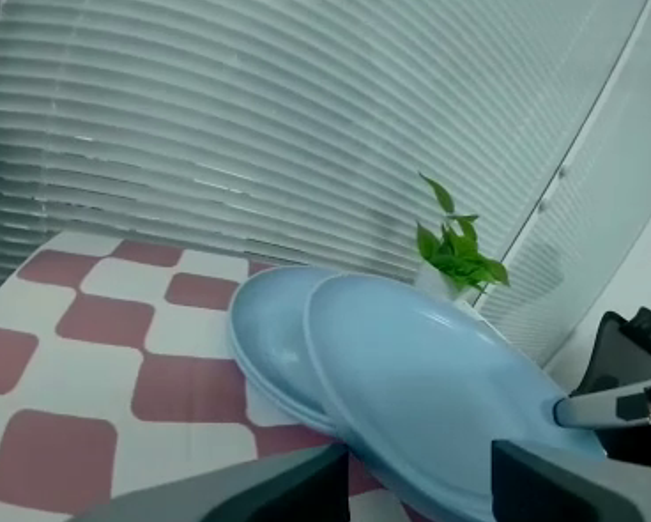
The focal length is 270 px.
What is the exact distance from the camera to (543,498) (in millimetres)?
36

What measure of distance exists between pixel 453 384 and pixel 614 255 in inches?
57.74

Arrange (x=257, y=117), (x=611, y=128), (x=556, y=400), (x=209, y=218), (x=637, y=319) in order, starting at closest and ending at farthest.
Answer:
(x=556, y=400) → (x=257, y=117) → (x=209, y=218) → (x=611, y=128) → (x=637, y=319)

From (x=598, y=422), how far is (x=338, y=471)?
0.203 m

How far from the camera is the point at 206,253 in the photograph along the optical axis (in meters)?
0.413

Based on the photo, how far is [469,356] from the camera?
0.196m

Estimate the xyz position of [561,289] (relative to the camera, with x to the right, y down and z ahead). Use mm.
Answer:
(940, 78, 797)

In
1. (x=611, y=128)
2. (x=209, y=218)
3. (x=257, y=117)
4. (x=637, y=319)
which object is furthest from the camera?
(x=637, y=319)

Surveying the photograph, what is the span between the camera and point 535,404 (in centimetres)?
16.5

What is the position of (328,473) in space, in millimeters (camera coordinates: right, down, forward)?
(-4, 64, 68)

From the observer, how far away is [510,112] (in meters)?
0.446

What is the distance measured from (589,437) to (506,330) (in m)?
0.827

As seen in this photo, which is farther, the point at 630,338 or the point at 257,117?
the point at 630,338

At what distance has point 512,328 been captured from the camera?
2.647 feet

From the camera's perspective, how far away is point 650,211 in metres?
0.762

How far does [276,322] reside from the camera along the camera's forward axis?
0.286 metres

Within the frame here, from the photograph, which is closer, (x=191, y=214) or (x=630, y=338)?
(x=191, y=214)

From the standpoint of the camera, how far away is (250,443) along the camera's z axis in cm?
17.0

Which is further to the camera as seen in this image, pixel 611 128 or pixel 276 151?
pixel 611 128

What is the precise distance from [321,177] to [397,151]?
13.8cm

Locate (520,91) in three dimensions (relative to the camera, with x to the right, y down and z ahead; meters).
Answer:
(0.363, -0.381, 0.425)

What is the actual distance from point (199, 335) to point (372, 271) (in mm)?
369

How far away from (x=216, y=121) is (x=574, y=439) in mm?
549
